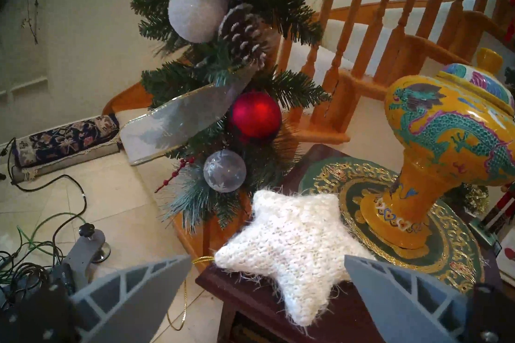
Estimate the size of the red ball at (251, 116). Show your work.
Physical size ≈ 7.4 cm
Opposite edges: (228, 115), (281, 119)
Size in the image = sqrt((281 - 228)^2 + (119 - 115)^2) = 53 px
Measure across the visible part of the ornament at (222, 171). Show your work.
Physical size ≈ 7.6 cm
Opposite edges: (205, 178), (245, 164)
Size in the image = sqrt((245 - 205)^2 + (178 - 164)^2) = 42 px
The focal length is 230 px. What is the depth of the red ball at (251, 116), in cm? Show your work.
Depth = focal length * physical size / size in the image = 230 * 7.4 / 53 = 32.1 cm
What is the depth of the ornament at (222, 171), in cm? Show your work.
Depth = focal length * physical size / size in the image = 230 * 7.6 / 42 = 41.6 cm
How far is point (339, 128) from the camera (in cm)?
80.6
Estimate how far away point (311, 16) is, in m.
0.260
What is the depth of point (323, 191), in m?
0.280
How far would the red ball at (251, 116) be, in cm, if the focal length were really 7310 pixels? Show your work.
Depth = focal length * physical size / size in the image = 7310 * 7.4 / 53 = 1020.6 cm
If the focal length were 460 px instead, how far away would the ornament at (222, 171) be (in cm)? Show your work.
Depth = focal length * physical size / size in the image = 460 * 7.6 / 42 = 83.2 cm
